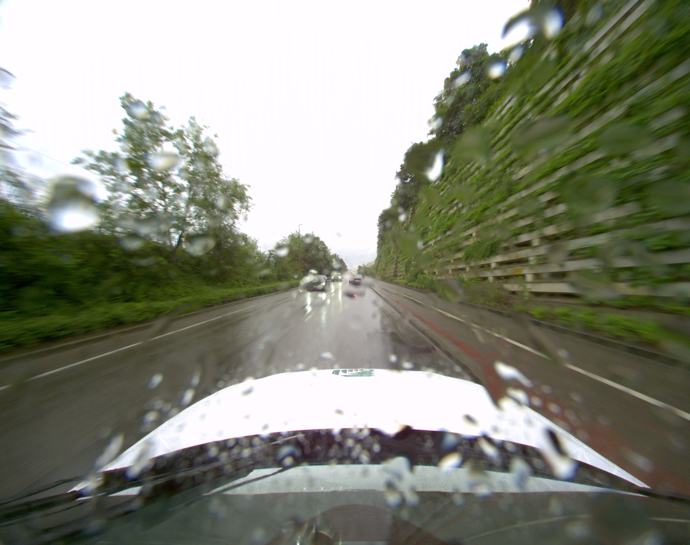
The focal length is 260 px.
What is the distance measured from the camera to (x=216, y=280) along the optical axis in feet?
47.6

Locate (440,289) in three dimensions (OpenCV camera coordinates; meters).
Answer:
(5.42, 1.12, 15.43)

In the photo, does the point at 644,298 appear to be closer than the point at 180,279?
Yes

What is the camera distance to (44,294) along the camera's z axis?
6.20 m

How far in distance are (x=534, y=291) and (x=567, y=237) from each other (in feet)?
6.60

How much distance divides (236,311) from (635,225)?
39.3ft

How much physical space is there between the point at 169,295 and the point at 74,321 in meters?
3.81

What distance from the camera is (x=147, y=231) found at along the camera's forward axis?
949 centimetres

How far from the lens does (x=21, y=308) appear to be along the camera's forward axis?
5.70m

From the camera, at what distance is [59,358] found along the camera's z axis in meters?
4.92

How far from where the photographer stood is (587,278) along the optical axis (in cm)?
621

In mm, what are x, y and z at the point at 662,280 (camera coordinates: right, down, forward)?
(5701, 174, 4710)

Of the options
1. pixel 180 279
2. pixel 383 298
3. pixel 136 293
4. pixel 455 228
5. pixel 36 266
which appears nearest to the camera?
pixel 36 266

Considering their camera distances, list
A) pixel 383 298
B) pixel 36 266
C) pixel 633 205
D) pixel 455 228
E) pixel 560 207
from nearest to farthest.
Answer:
pixel 633 205 → pixel 36 266 → pixel 560 207 → pixel 383 298 → pixel 455 228

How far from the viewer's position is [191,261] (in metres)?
13.9

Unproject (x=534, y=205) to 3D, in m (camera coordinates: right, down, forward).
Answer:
(6.03, -2.12, 8.43)

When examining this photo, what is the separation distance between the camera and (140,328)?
23.2 ft

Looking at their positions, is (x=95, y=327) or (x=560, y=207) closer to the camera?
(x=95, y=327)

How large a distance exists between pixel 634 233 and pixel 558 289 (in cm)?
250

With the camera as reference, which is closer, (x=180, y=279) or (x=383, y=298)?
(x=180, y=279)

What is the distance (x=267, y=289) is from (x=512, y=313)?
15.6 m

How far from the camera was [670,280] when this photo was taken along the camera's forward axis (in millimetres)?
4629

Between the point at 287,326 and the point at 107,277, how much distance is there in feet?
20.0
